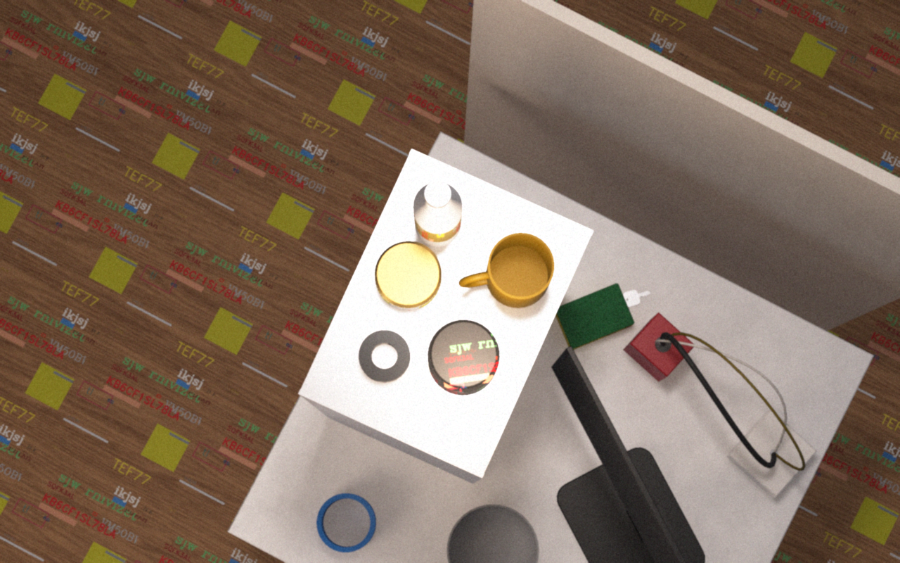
Estimate how far from the lens the key @ [633, 297] is.
Answer:
10.0 feet
The bottle @ [437, 213] closer than the surface at [808, 19]? Reply YES or NO.
Answer:
YES
In this picture, how far from the camera is the jar @ [463, 357]?
Answer:
7.5 feet
How far away does the surface at [474, 552] sit from the point where this was shot?
Answer:
9.9 feet
